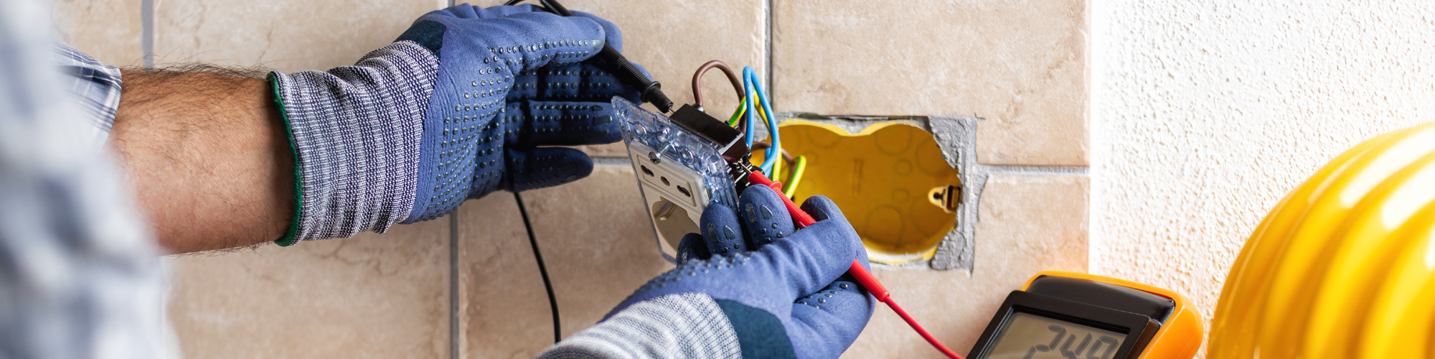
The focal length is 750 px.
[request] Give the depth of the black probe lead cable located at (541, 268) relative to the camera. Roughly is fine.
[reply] 386 millimetres.
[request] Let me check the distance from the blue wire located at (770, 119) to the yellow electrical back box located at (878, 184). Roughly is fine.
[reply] 90 millimetres.
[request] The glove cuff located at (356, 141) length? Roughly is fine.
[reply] 85 millimetres.
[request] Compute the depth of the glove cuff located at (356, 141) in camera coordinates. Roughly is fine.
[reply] 308 millimetres.
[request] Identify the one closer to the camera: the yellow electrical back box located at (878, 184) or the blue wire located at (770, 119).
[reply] The blue wire.
